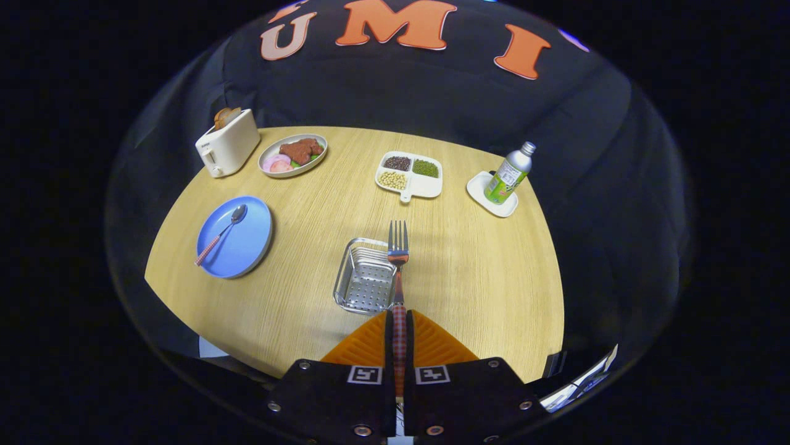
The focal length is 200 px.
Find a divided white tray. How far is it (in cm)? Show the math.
Location: (423, 186)
Edge pixels: (376, 171), (441, 185)
Apparent size = sqrt((441 - 376)**2 + (185 - 171)**2) = 66 px
Real size ~ 15.4 cm
Distance = focal length * real size / apparent size = 200 * 15.4 / 66 = 46.7 cm
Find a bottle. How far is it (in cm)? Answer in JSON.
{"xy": [516, 164], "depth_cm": 32.7}
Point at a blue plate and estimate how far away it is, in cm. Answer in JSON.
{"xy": [237, 252], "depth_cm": 29.7}
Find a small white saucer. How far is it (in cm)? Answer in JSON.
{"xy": [476, 186], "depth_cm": 46.3}
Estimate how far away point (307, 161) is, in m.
0.441
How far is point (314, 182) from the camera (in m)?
0.425
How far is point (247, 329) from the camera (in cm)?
22.9
